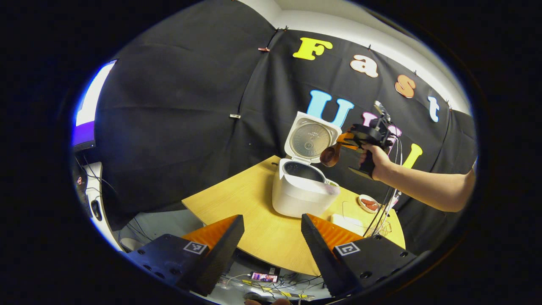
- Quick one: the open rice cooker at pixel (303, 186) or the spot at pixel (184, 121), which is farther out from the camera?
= spot at pixel (184, 121)
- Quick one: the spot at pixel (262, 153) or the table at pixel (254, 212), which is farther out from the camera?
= spot at pixel (262, 153)
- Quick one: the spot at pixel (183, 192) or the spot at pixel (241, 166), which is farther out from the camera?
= spot at pixel (241, 166)
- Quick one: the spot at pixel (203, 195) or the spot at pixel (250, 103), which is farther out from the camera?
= spot at pixel (250, 103)
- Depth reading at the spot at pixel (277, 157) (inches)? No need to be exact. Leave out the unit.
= 40
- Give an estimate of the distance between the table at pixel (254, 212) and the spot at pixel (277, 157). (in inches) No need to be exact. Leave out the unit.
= 24
